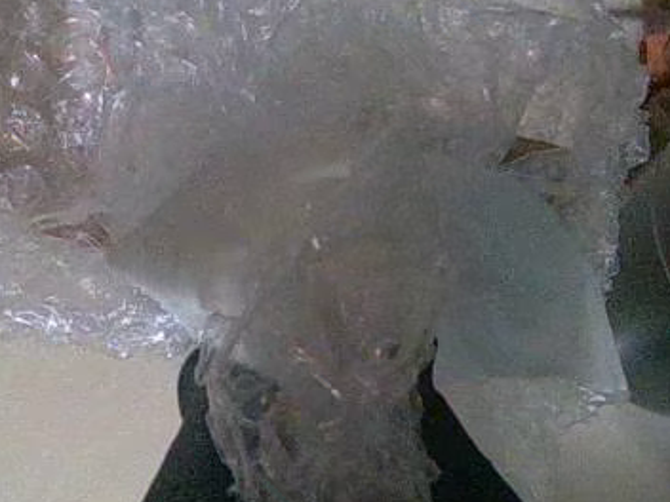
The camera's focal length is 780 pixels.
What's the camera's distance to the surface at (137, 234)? 0.096 m.
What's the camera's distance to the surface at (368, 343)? 0.066 m.
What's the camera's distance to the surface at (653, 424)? 0.637 m.
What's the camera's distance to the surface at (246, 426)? 0.063 m.
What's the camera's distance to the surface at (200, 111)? 0.103 m.
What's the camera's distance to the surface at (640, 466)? 0.632 m.
